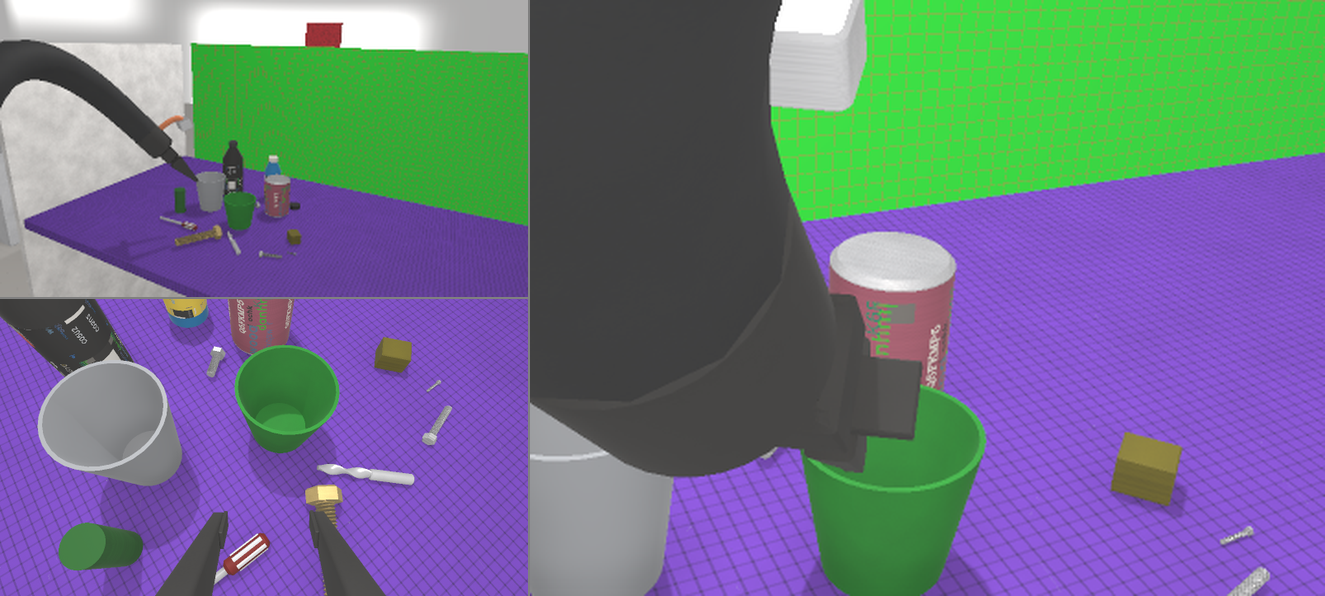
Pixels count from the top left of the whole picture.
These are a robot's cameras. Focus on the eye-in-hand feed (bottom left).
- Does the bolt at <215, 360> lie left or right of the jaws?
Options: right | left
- left
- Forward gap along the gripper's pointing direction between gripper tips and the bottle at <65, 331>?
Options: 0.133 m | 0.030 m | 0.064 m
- 0.133 m
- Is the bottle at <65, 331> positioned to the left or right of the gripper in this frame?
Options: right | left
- left
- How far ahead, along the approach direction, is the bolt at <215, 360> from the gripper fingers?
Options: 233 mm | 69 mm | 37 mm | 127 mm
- 233 mm
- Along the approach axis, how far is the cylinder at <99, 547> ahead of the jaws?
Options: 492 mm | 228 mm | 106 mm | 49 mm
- 49 mm
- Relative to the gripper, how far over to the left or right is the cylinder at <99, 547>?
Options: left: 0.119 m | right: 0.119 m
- left: 0.119 m
